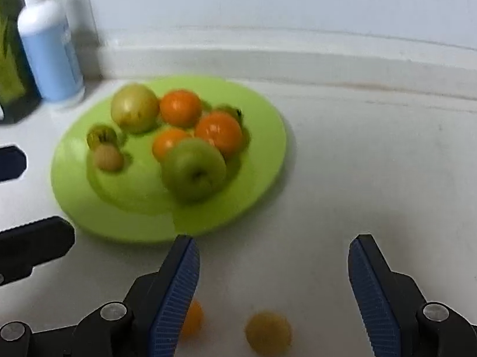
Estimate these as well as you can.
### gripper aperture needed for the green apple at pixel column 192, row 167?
4.8 cm.

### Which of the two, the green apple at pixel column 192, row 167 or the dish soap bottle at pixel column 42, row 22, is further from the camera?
The dish soap bottle.

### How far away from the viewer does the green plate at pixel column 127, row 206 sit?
27.4 cm.

